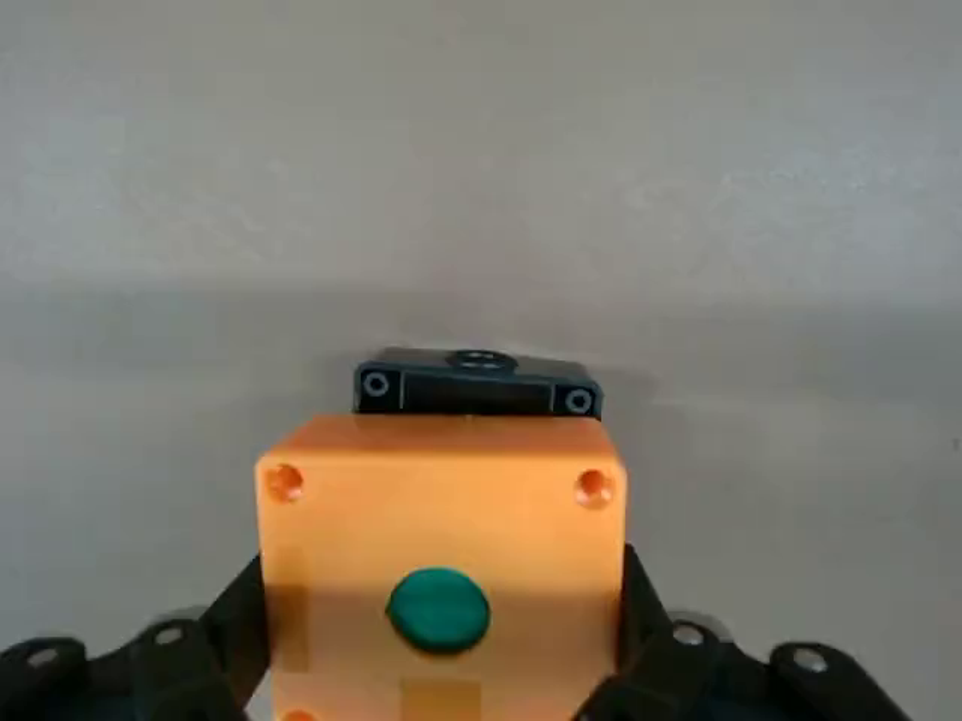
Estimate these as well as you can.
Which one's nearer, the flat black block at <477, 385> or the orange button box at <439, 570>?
the orange button box

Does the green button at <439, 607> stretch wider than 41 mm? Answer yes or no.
no

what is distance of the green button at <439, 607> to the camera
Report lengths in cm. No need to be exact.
12 cm

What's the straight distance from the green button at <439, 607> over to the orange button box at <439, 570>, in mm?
8 mm

